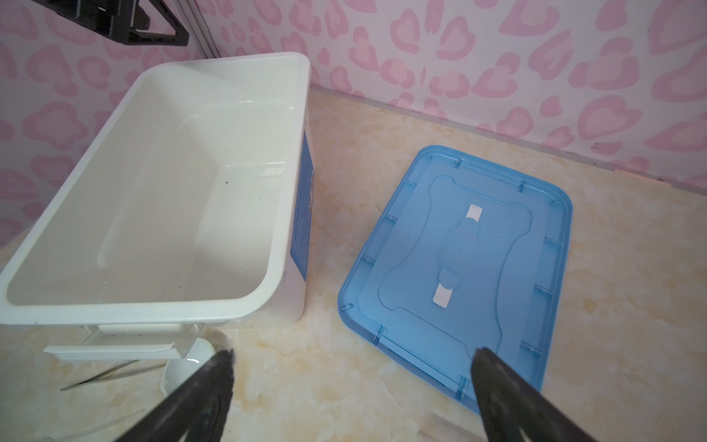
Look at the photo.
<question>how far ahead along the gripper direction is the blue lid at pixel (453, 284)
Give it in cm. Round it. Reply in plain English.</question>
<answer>The gripper's remaining advance to be level with the blue lid at pixel (453, 284) is 20 centimetres.</answer>
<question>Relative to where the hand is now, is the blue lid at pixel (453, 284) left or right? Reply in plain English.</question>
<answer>Relative to the end effector, the blue lid at pixel (453, 284) falls on the right.</answer>
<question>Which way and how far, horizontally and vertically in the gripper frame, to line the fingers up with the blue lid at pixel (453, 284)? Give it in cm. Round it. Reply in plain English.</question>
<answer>In the gripper's own frame, pointing the fingers straight at the blue lid at pixel (453, 284) calls for a shift of 14 centimetres right and 14 centimetres down.</answer>
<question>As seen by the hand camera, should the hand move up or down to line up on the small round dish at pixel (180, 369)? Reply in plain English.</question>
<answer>To point right at the small round dish at pixel (180, 369), the image-frame shift for the gripper is down.</answer>
